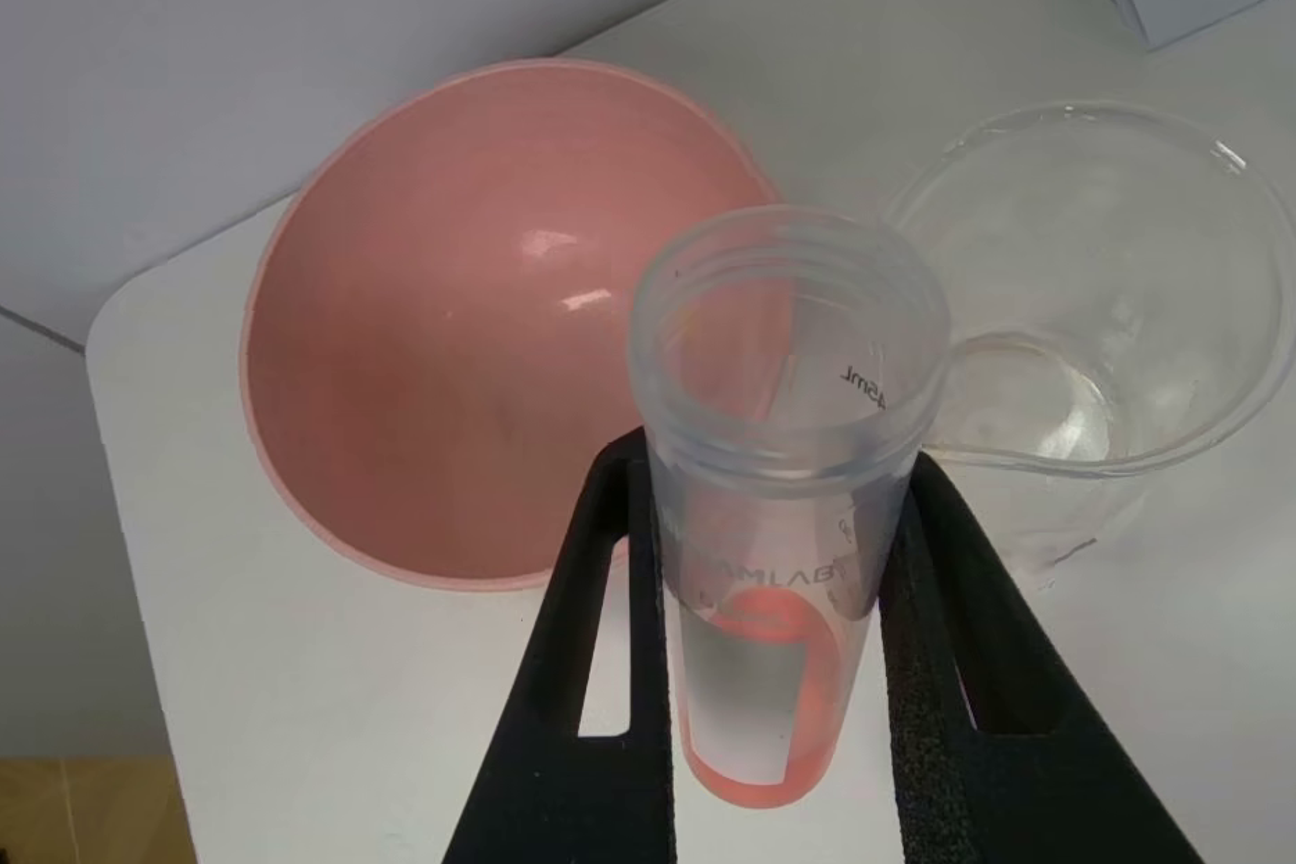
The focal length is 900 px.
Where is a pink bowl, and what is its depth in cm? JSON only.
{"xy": [474, 230], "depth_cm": 28.7}
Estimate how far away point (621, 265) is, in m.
0.296
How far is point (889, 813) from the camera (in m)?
0.254
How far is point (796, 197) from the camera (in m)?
0.309
